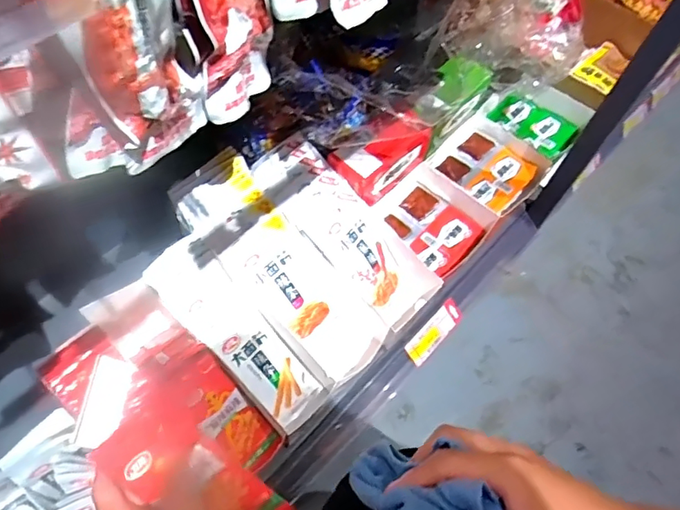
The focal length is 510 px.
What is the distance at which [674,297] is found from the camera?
905mm

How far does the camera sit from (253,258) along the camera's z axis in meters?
0.635

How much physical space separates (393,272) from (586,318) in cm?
37.9

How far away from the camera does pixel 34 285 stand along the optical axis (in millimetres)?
685

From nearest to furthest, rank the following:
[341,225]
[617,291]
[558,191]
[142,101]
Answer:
[142,101]
[341,225]
[558,191]
[617,291]

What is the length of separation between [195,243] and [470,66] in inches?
20.47

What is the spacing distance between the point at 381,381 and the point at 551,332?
12.19 inches

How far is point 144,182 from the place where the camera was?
70.3cm

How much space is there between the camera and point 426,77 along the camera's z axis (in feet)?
2.612

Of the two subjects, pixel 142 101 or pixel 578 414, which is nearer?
pixel 142 101

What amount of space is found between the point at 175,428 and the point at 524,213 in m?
0.616

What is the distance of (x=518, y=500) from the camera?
30.3 cm

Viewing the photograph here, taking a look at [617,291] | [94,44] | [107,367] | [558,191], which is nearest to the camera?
[94,44]

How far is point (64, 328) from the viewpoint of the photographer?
2.245ft

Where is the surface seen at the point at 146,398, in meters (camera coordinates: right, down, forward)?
(-0.200, 0.148, 0.522)

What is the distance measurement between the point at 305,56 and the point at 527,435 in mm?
664

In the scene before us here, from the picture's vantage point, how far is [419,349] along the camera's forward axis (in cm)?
72.0

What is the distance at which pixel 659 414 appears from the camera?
2.678 feet

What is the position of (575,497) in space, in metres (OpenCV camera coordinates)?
(0.142, 0.147, 0.317)

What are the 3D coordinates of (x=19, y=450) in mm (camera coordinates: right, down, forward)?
(-294, 179, 459)

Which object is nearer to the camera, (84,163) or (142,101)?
(142,101)

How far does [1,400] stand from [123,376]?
23.3cm

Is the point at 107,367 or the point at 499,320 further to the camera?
the point at 499,320
